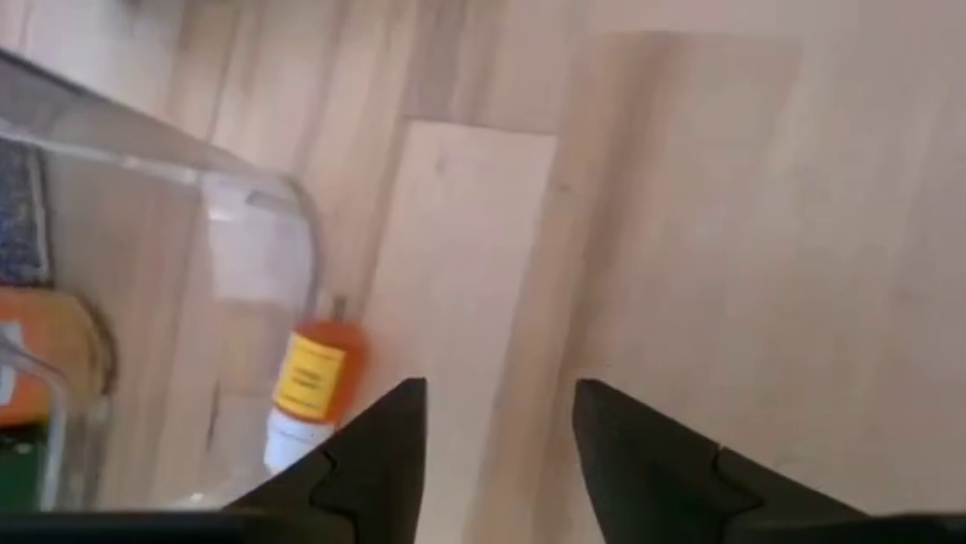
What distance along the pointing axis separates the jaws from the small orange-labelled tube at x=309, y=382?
2.5 centimetres from the fingertips.
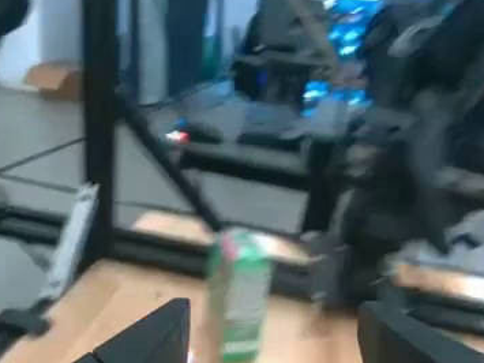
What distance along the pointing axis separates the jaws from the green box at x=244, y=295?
29.0 centimetres from the fingertips.
